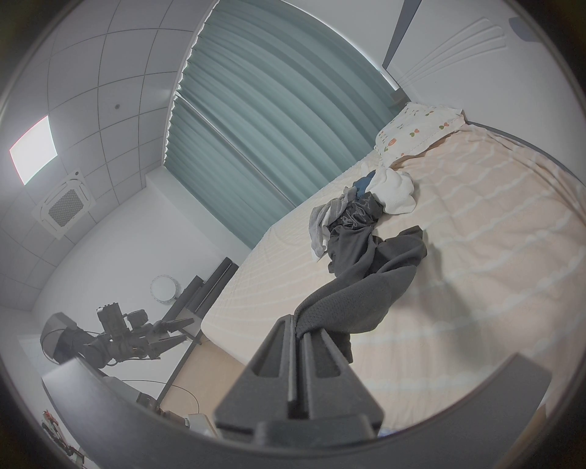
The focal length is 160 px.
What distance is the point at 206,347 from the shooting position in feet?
6.548

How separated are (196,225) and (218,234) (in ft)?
1.575

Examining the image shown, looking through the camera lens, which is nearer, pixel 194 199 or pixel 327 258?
pixel 327 258

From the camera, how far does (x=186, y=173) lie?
2565 millimetres

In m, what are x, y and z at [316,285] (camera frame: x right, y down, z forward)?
(0.076, 0.160, 0.482)

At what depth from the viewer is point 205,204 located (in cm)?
294.8

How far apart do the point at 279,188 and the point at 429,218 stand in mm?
1934

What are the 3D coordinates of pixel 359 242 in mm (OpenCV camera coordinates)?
(182, 22, 404)

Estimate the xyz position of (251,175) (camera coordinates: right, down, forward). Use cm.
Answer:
(-56.3, -82.9, 209.3)

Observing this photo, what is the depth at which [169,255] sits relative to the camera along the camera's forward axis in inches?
100.47

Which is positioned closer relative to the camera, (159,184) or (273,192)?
(273,192)

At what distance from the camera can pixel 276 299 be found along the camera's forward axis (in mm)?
601

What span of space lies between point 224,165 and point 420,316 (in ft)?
8.438

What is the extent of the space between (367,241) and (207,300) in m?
2.889

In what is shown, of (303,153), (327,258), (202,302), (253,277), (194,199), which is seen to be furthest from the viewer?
(194,199)

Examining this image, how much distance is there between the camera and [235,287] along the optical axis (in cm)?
120.9

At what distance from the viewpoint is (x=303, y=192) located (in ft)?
6.546

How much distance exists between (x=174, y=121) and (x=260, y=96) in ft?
5.577

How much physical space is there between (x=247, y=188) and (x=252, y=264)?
1.368 metres

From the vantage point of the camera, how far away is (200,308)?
2340mm

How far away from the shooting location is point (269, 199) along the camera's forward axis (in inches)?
89.39

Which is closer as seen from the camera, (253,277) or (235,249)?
(253,277)

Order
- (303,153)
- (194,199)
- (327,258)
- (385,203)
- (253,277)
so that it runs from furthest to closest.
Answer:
(194,199) > (303,153) > (253,277) > (327,258) > (385,203)
